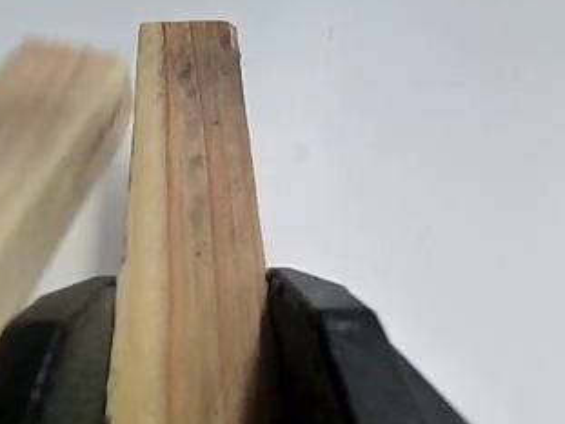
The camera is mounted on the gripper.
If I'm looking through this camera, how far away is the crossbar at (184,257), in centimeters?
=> around 10 centimeters
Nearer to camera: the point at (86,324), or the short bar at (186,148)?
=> the point at (86,324)
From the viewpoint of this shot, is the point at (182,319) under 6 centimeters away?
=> nope
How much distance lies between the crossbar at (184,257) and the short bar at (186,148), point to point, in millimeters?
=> around 30 millimeters
